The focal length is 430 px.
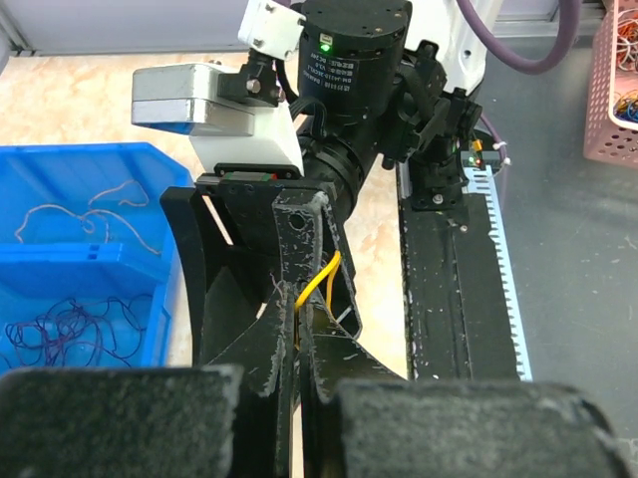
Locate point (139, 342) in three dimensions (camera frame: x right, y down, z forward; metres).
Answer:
(-0.217, 0.124, 0.507)

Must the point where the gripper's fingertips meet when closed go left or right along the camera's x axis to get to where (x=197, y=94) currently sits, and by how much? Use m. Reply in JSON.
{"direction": "left", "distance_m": 0.040}

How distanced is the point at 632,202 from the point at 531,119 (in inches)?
7.14

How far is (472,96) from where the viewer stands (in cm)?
50.1

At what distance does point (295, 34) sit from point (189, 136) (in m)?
0.071

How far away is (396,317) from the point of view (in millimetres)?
526

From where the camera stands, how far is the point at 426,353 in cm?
50.4

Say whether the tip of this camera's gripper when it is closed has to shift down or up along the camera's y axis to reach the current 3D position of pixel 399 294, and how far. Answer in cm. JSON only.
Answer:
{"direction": "down", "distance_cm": 4.9}

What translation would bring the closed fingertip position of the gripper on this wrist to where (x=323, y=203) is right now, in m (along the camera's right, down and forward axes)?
(0.009, -0.035, 0.044)

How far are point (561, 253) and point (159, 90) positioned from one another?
0.540 m

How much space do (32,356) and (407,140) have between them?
0.498 m

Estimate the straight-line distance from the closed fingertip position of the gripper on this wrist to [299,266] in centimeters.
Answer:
5.1

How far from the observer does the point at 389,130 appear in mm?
308

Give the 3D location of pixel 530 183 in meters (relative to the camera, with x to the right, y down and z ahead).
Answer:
(0.293, -0.077, 0.608)

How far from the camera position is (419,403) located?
0.033 metres

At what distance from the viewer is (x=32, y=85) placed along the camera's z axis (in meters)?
0.740

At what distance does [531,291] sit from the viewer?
0.534 m

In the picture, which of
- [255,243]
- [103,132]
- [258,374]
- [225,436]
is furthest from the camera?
[103,132]

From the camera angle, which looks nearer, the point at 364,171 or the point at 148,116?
the point at 148,116

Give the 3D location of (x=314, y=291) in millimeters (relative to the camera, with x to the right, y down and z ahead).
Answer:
(-2, 16, 134)

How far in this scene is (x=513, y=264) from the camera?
1.808 ft

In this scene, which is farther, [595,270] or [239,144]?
[595,270]

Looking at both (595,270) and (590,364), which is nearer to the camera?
(590,364)

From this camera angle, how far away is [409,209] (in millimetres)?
596

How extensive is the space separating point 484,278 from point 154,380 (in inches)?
21.83

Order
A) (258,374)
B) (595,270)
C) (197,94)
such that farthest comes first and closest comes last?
1. (595,270)
2. (197,94)
3. (258,374)

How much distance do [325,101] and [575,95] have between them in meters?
0.612
